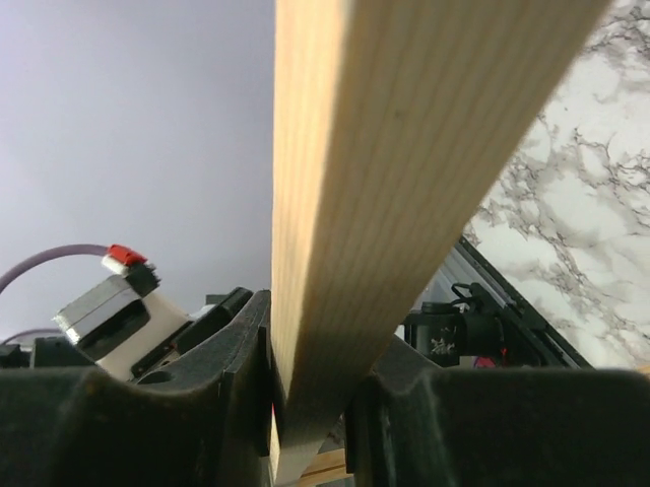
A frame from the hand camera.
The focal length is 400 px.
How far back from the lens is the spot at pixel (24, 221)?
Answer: Roughly 740 millimetres.
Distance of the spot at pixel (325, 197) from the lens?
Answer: It's roughly 39 millimetres from the lens.
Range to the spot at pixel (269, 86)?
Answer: Approximately 678 millimetres.
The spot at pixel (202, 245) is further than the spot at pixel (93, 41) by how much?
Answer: About 184 millimetres.
